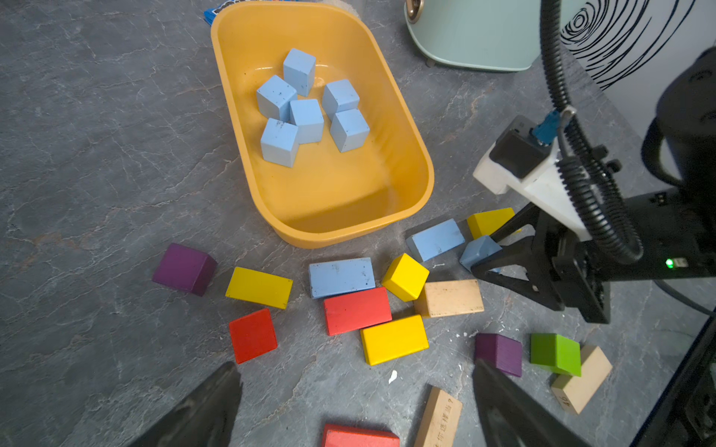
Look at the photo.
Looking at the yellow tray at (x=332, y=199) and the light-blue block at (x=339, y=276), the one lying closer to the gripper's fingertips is the light-blue block.
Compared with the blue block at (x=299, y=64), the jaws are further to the right in the image.
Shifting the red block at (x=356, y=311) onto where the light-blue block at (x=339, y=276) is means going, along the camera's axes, 0.6 inches to the left, 1.1 inches up and 0.3 inches forward.
